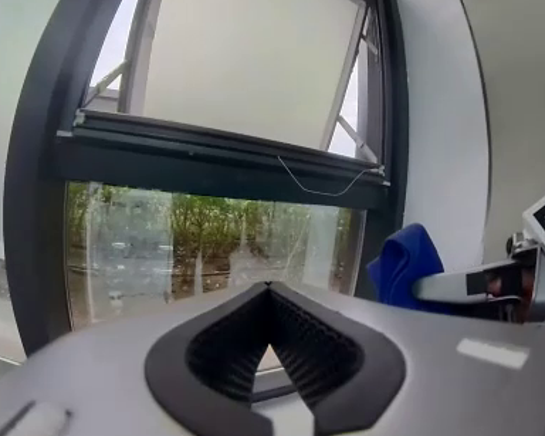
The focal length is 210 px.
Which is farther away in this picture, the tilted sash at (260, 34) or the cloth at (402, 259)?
The tilted sash is the farther one.
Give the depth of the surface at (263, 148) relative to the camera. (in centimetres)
I'd say 43.9 centimetres.
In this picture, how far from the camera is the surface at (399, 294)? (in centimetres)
The depth is 20.0 centimetres.
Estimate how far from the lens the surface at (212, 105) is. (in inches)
Estimated at 22.7 inches.
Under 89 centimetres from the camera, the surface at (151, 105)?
yes
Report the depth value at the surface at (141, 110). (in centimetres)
Close to 52.9 centimetres.
